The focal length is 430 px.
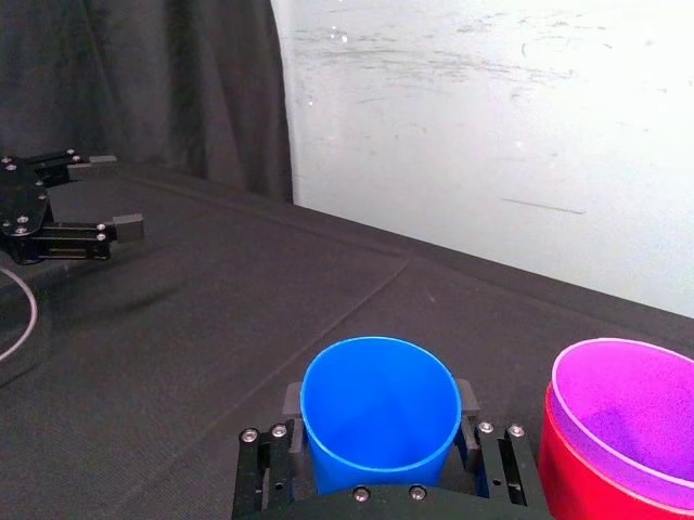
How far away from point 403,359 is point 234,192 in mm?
477

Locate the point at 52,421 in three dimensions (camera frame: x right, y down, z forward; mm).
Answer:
(-178, 93, 253)

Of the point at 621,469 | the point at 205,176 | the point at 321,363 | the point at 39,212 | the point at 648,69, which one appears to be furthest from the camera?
the point at 205,176

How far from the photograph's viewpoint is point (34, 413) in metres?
0.259

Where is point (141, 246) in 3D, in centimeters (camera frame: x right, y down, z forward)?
(-22.4, -2.2, 45.5)

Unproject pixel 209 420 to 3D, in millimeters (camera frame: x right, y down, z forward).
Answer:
(-84, 92, 253)

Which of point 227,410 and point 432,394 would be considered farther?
point 227,410

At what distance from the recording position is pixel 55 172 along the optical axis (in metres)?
0.317

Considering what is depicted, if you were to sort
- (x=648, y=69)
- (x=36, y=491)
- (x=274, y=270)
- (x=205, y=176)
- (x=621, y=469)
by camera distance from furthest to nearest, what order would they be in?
(x=205, y=176) → (x=648, y=69) → (x=274, y=270) → (x=36, y=491) → (x=621, y=469)

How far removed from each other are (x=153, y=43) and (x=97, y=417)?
65.0 cm

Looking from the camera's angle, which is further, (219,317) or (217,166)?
(217,166)

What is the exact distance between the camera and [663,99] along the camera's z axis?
1.682ft

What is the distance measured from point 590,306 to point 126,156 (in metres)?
0.734

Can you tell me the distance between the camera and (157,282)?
15.36 inches

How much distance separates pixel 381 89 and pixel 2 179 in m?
0.582

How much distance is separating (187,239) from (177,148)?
15.38 inches

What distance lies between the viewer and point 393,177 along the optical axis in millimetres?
784

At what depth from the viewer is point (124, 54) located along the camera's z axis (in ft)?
2.191

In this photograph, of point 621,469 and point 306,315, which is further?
point 306,315

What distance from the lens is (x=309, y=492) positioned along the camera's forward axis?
0.687ft

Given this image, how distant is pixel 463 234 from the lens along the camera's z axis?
75.0 cm

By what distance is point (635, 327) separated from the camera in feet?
1.055

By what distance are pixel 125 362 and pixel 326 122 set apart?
63.7 centimetres
